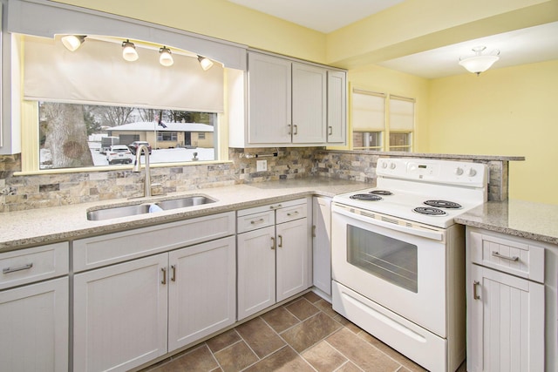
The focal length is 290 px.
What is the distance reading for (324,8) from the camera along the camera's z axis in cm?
236

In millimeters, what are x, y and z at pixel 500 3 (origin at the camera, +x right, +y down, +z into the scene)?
(1352, -1120, 1754)

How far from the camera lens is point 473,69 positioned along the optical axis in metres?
3.51

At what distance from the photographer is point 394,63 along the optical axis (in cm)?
420

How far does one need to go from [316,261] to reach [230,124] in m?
1.45

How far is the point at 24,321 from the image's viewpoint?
52.3 inches

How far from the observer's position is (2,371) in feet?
4.28

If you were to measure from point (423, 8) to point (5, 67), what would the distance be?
2646 mm

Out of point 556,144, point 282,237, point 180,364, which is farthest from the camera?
point 556,144

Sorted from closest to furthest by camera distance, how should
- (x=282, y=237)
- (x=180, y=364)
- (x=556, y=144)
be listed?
(x=180, y=364)
(x=282, y=237)
(x=556, y=144)

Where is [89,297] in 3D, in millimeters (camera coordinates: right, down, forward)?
(-978, 576, 1479)

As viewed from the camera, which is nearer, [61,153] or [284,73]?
[61,153]

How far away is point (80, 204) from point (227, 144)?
1.25 metres

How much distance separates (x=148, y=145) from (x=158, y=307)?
119 centimetres

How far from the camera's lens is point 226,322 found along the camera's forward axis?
2.00 metres

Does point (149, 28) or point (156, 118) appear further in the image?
point (156, 118)

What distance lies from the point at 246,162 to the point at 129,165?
103cm

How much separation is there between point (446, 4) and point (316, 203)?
5.57ft

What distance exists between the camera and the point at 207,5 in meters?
2.11

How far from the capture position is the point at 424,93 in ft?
17.9

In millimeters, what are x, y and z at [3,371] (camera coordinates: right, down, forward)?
(-1258, 846, 1307)

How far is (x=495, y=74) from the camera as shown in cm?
479

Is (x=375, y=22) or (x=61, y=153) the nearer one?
(x=61, y=153)
